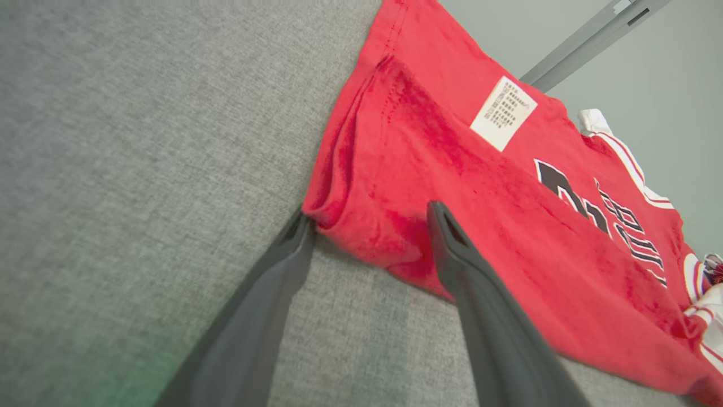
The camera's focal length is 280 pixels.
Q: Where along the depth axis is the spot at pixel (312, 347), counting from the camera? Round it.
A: approx. 0.08 metres
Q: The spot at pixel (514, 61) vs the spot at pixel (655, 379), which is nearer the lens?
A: the spot at pixel (655, 379)
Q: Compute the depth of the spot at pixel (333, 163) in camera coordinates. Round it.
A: approx. 0.11 metres
